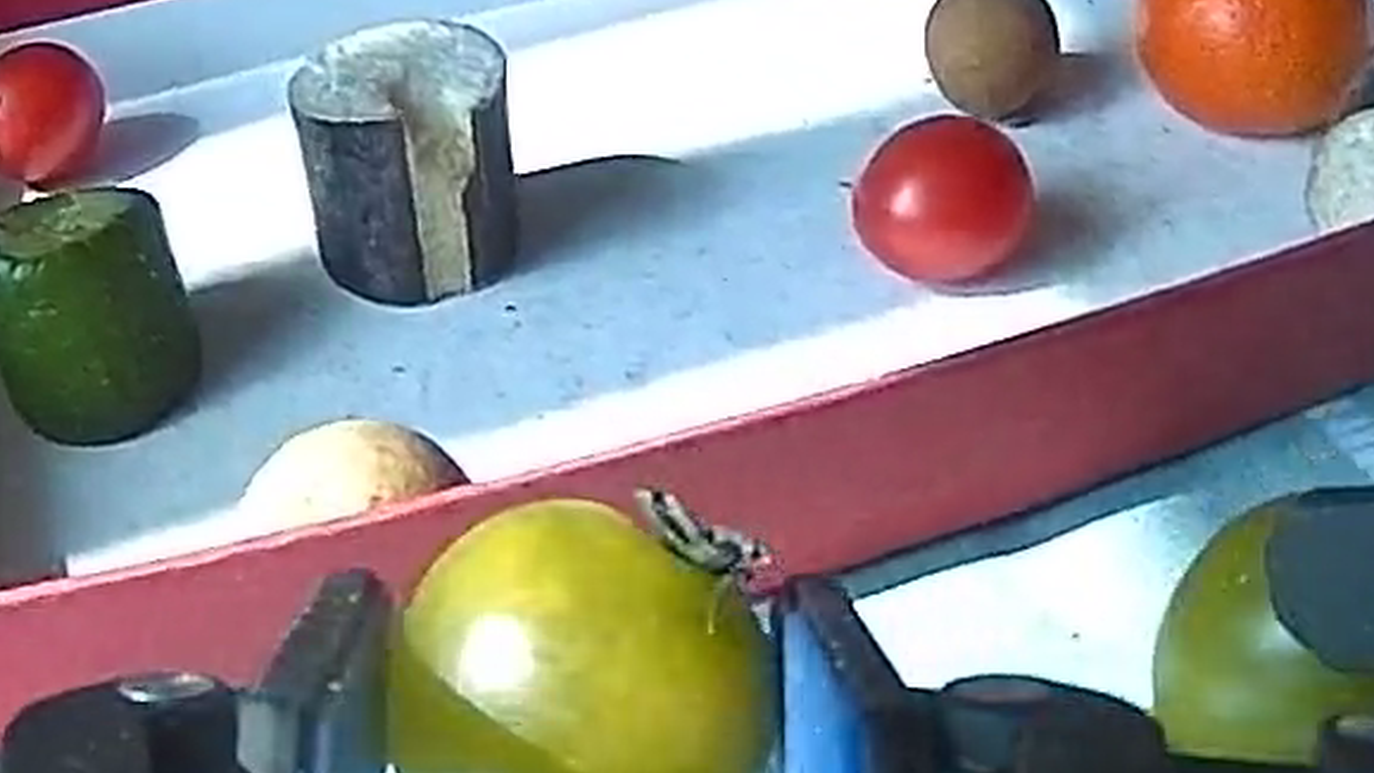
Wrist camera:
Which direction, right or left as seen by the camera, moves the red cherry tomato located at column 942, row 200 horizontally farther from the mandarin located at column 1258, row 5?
left
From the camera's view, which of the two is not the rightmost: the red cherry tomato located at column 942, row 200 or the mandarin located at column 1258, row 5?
the red cherry tomato
